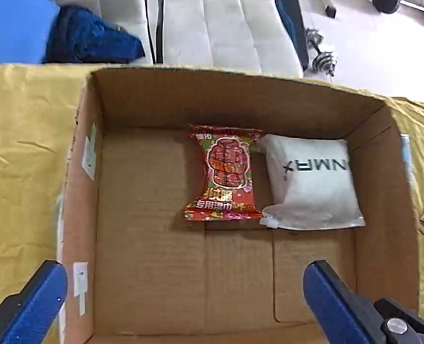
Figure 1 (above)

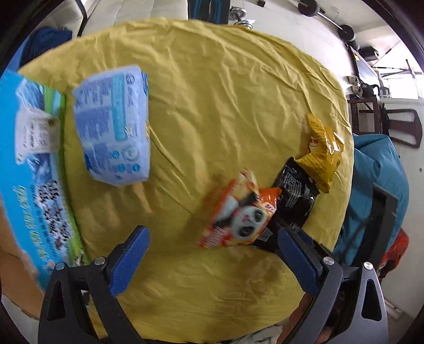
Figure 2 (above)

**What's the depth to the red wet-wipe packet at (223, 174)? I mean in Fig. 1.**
Close to 30.5cm.

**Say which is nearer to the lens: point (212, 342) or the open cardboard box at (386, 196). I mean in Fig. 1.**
Point (212, 342) is nearer the lens.

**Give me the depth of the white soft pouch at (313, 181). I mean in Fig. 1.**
Approximately 29.8cm.

